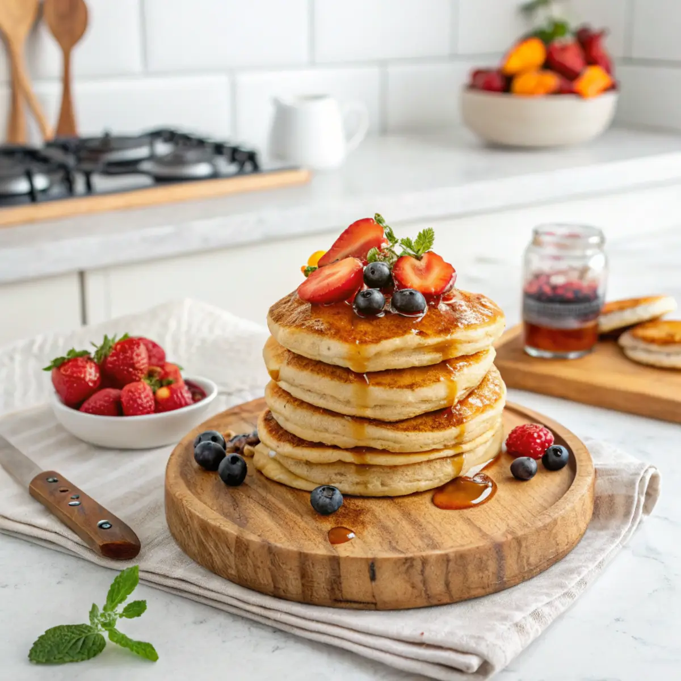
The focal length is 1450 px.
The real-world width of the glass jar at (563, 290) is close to 5.5 cm.
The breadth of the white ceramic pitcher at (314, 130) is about 10.2 cm.
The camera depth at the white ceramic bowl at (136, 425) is 86.0 cm.
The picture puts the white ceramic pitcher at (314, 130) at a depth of 147.8 cm.
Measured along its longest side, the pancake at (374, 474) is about 12.7 cm.
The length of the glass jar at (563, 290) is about 9.2 cm.
